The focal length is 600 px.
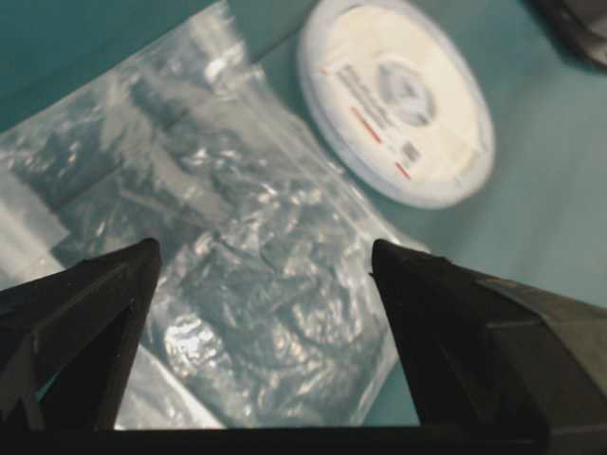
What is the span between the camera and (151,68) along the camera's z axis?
31.6cm

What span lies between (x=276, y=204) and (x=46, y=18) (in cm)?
14.9

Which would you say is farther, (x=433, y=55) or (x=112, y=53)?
(x=433, y=55)

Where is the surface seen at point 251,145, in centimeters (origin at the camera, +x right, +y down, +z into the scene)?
(-2.2, -4.3, 33.5)

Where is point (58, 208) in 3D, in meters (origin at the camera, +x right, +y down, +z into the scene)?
(-0.103, -0.007, 0.264)

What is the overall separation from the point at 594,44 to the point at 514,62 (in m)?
0.124

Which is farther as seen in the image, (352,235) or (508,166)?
(508,166)

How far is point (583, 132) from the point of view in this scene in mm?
552

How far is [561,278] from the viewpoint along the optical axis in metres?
0.450

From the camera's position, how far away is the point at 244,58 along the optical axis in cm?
35.5

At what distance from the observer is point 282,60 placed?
374 millimetres

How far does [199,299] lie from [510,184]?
281mm

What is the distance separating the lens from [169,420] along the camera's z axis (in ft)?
0.846

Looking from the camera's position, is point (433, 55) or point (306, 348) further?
point (433, 55)

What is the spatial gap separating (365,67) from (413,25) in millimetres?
79

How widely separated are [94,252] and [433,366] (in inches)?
7.24

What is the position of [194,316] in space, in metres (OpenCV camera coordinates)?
(-0.045, 0.043, 0.281)

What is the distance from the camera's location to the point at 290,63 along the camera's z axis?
14.87 inches

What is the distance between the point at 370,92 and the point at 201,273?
183 millimetres

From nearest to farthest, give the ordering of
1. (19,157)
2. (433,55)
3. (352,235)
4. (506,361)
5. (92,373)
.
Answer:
1. (506,361)
2. (92,373)
3. (19,157)
4. (352,235)
5. (433,55)

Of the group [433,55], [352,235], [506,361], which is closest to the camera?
[506,361]

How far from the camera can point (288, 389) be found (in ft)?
0.961

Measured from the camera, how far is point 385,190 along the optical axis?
38.1 cm
